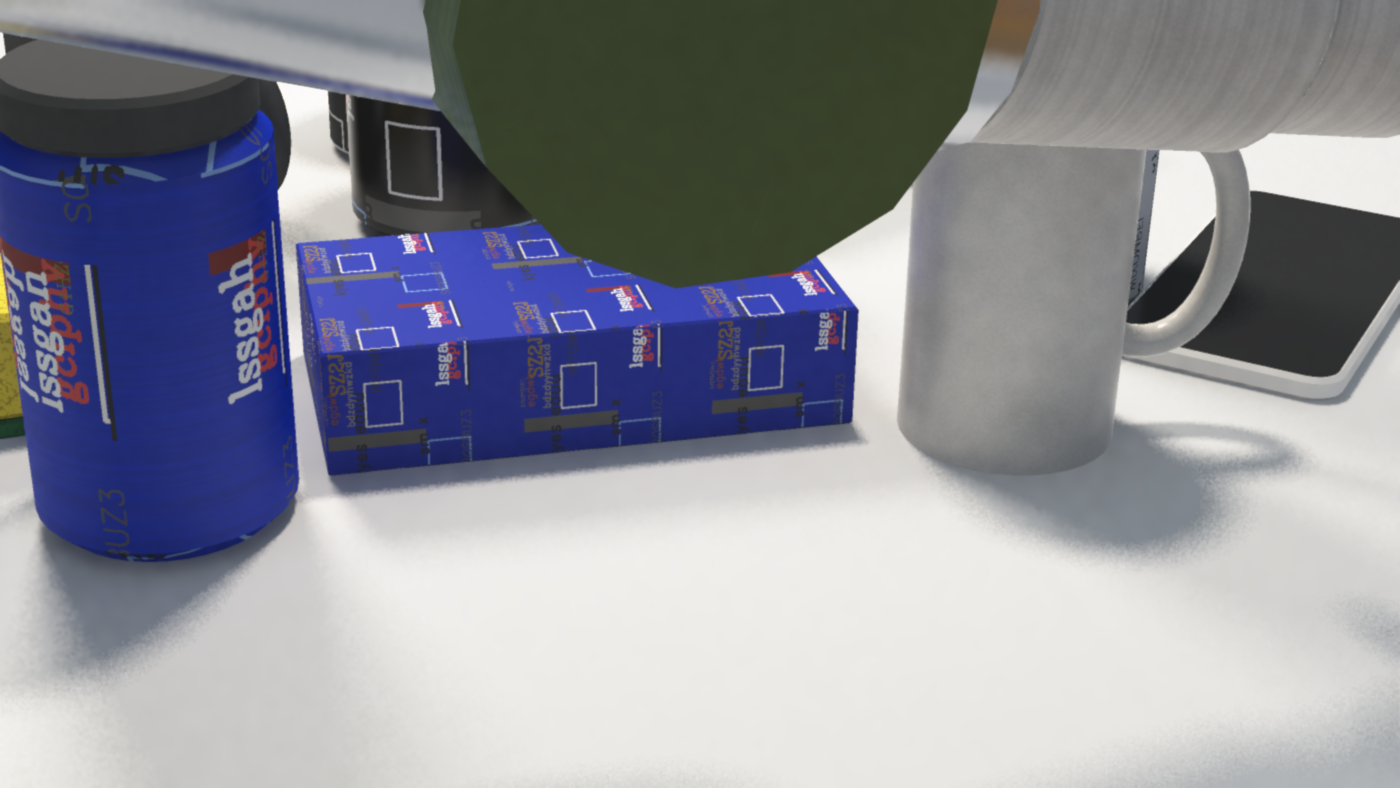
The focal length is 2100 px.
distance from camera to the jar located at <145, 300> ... 525 mm
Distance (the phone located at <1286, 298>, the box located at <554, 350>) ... 267 mm
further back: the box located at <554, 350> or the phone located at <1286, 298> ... the phone
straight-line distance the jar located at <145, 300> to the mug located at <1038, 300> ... 244 mm
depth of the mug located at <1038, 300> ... 593 mm
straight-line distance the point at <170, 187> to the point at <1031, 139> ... 212 mm
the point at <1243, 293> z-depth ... 721 mm
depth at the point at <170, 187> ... 515 mm
